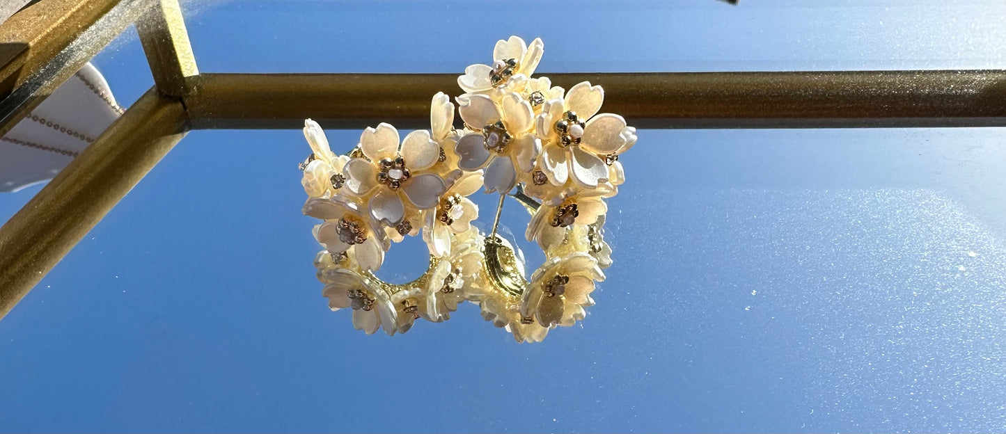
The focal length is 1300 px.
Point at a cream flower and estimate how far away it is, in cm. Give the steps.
Position in the image: (580, 138)
Endpoints: (578, 185), (585, 81)
Size in pixels = sqrt((585 - 578)**2 + (185 - 81)**2) = 104 px
Actual size ~ 1.5 cm
Depth = focal length * actual size / size in pixels = 1300 * 1.5 / 104 = 18.8 cm
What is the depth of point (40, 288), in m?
0.224
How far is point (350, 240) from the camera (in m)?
0.194
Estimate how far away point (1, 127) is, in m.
0.238
